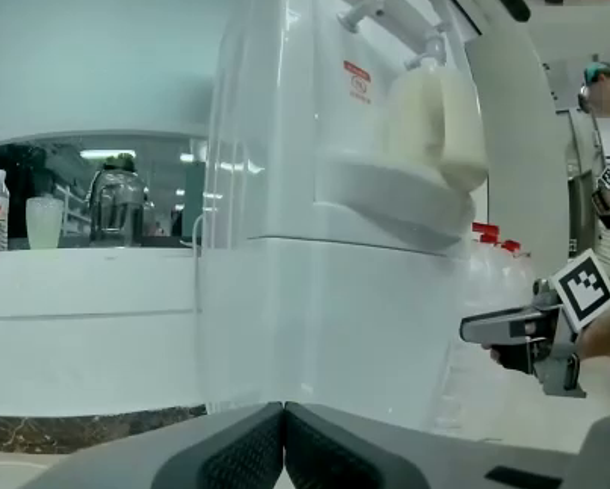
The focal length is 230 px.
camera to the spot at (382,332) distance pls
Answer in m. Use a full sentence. Seen from the camera, the spot at (382,332) lies at a depth of 0.170 m.
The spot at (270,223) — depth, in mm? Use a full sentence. The depth of the spot at (270,223) is 128 mm.
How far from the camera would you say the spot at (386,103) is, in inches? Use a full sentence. The range from the camera to the spot at (386,103) is 9.0 in.
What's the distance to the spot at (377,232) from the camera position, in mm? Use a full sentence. The spot at (377,232) appears at a camera distance of 164 mm.
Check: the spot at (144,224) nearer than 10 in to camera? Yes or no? no
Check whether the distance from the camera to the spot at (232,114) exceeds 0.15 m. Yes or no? yes
